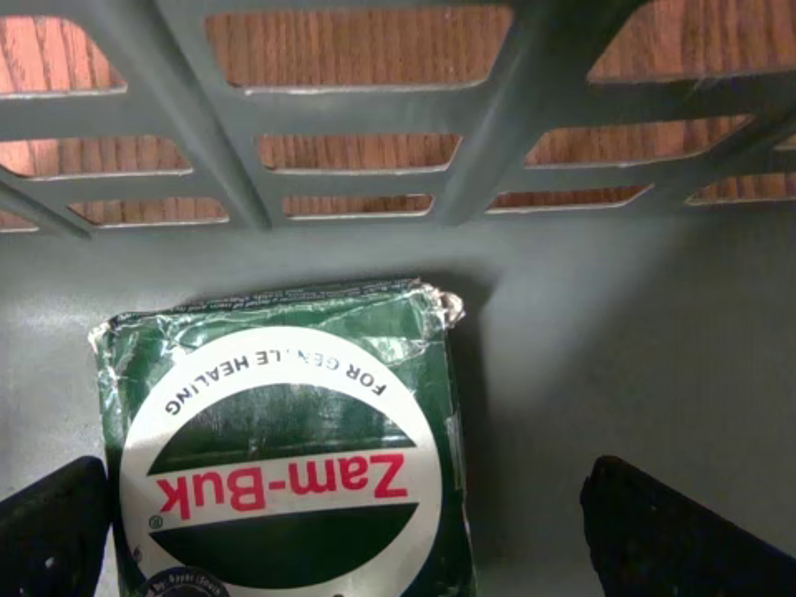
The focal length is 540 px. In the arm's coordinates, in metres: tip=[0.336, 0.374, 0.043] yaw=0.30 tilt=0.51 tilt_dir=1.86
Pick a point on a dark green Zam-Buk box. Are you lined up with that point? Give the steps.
Dark green Zam-Buk box: pixel (281, 422)
Spot straight below the gripper: (336, 490)
Gap right in the image: about -0.010 m
Gap up in the image: about 0.012 m
Image right, in the arm's axes = (cos(yaw), sin(yaw)) = (cos(0.30), sin(0.30)) = (0.955, 0.296)
Image up, in the arm's axes = (-sin(yaw), cos(yaw)) = (-0.296, 0.955)
Move = gap right * image right + gap up * image up = -0.010 * (0.955, 0.296) + 0.012 * (-0.296, 0.955) = (-0.013, 0.009) m
New position = tip + move = (0.336, 0.374) + (-0.013, 0.009) = (0.323, 0.383) m
Length of the move = sqrt((-0.013)^2 + 0.009^2) = 0.016 m
Lined up (within 0.02 m)? 0.016 < 0.02, so yes
